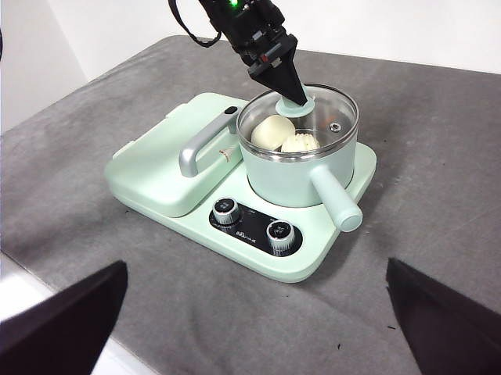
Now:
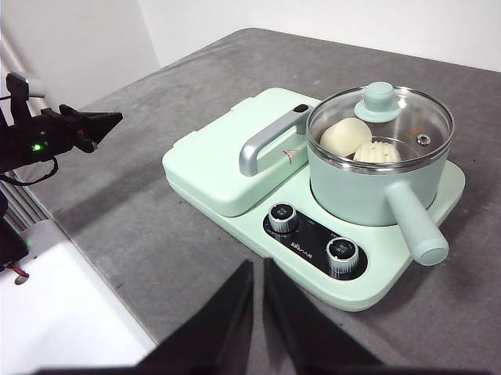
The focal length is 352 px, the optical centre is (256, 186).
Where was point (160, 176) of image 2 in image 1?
[103, 189]
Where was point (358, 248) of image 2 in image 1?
[293, 227]
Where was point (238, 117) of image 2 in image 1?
[173, 124]
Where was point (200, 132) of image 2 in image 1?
[138, 141]
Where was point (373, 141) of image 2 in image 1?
[296, 133]
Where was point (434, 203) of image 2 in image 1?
[353, 181]
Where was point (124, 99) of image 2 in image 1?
[54, 117]
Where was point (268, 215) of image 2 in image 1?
[213, 210]
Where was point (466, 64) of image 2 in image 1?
[373, 57]
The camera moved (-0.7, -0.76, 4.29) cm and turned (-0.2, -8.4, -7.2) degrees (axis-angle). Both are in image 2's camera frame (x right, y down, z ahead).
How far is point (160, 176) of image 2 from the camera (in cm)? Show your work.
Same point in image 1: (103, 189)
Lens distortion: small
Without the rotation = (103, 189) rotated by (0.2, 8.4, 7.2) degrees = (162, 173)
Parallax in y = 173 - 176 = -3 px, too small to triangulate
Estimated depth ~ 62.4 cm
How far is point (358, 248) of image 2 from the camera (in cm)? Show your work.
Same point in image 1: (293, 227)
Lens distortion: small
Without the rotation = (293, 227) rotated by (0.2, 8.4, 7.2) degrees = (341, 235)
Parallax in x = 341 - 358 = -17 px
Pixels from centre = 341 - 256 = 85 px
Depth = (focal length * move right - pixels from centre * move ahead) / parallax = (352 * (-0.7) - 85 * 4.29) / (-17) = (-246.4 - 364.65) / (-17) = -611.05 / (-17) = 35.9 cm
